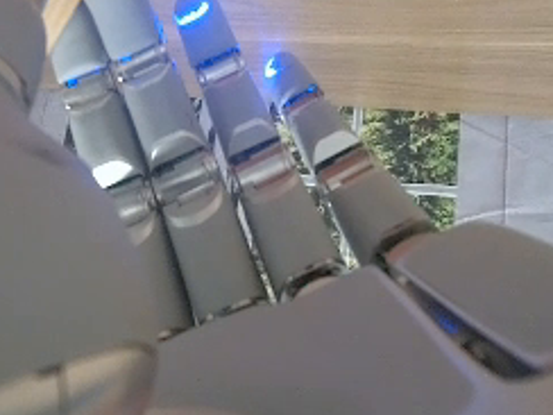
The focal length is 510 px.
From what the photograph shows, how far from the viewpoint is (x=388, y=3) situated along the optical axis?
408 mm

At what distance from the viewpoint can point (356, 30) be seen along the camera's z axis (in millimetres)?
454

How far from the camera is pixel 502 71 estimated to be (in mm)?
494

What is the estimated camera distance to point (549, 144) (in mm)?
582

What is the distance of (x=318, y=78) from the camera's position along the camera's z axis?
0.572m

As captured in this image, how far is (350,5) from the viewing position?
418 mm

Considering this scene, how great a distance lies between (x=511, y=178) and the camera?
0.584 m

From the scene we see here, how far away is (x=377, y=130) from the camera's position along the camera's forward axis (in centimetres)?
63.0
